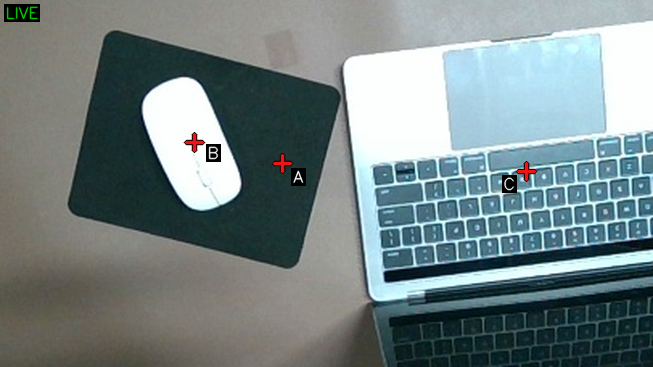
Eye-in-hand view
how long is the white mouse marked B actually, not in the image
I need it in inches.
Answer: Approximately 4.4 in.
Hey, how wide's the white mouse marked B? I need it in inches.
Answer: Approximately 2.2 in.
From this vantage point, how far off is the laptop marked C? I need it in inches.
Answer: Approximately 21.0 in.
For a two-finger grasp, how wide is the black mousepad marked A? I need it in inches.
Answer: Approximately 8.1 in.
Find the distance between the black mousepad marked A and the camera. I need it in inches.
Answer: Approximately 21.2 in.
